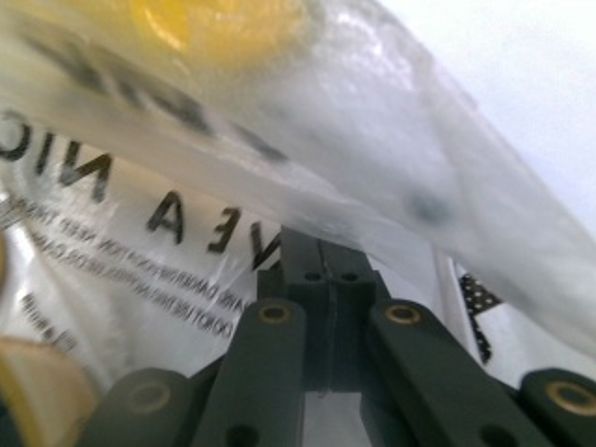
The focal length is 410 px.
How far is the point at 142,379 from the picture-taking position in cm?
6.0

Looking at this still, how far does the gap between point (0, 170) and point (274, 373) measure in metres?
0.165

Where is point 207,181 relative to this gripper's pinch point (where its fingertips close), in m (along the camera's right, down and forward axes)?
(-0.039, -0.023, 0.047)

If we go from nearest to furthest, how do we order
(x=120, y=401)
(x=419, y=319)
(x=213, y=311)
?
(x=120, y=401)
(x=419, y=319)
(x=213, y=311)

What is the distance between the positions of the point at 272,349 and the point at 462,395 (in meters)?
0.028

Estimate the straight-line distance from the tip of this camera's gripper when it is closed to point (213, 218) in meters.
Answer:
0.058

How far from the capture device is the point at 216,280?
149 millimetres

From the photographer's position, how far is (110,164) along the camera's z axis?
16.2 cm

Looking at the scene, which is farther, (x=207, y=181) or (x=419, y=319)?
(x=207, y=181)

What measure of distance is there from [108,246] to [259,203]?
0.205 ft

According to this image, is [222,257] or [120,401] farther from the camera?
[222,257]

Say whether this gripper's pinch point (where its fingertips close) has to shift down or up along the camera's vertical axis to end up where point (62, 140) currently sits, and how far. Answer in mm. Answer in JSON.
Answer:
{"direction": "up", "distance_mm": 41}

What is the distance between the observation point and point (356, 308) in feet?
0.282

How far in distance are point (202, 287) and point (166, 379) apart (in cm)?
9.1

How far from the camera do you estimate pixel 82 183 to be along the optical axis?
161 millimetres

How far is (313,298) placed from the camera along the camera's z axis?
0.086 meters

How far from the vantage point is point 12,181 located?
0.161 metres

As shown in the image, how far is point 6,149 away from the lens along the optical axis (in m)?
0.164

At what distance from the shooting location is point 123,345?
0.140 m

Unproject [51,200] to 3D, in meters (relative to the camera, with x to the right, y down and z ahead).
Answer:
(-0.101, -0.009, 0.160)

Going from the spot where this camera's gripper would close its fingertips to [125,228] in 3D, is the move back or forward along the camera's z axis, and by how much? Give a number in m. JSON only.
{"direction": "forward", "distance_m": 0.045}

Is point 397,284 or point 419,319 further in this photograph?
point 397,284

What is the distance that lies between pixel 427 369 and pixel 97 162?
0.494 feet

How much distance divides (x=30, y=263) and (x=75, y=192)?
1.27 inches

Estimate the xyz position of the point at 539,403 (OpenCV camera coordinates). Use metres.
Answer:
(0.034, 0.026, 0.059)

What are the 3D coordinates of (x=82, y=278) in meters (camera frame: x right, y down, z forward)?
(-0.083, 0.021, 0.152)

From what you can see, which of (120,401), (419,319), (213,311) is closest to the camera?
(120,401)
